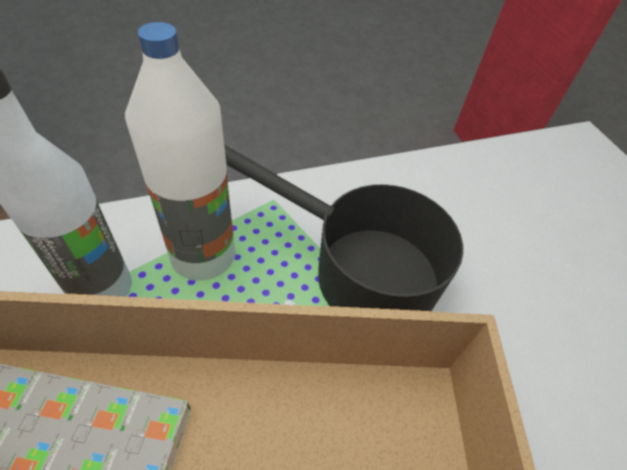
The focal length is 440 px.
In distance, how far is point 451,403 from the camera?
501mm

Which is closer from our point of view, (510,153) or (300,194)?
(300,194)

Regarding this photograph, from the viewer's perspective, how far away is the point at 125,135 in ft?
6.784

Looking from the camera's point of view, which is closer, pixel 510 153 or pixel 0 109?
pixel 0 109

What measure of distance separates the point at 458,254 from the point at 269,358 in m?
0.255

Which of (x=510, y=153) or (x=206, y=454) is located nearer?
(x=206, y=454)

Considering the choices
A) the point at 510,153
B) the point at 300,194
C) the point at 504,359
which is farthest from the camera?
the point at 510,153

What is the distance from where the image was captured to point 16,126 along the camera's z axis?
0.355m

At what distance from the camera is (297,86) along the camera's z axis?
2.418 metres

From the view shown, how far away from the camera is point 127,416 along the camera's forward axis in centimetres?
44.4

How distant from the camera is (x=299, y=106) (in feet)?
7.576

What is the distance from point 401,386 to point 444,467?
9.1 cm

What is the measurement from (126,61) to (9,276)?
7.335 feet

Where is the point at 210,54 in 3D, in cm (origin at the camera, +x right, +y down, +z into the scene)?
(-59.7, -104.4, 255.3)

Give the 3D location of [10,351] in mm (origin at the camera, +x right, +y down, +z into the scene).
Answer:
(-343, 132, 501)

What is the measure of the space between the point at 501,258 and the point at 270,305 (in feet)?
1.242

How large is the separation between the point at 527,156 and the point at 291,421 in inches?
24.27

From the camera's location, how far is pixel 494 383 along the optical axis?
414mm

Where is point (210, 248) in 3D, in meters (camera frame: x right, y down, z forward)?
(-0.124, 0.016, 0.532)

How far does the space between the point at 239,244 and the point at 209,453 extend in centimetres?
27.0

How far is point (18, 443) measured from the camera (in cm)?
42.2

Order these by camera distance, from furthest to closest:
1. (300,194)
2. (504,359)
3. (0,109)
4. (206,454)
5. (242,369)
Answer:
(300,194), (242,369), (206,454), (504,359), (0,109)

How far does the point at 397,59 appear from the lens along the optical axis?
105.29 inches
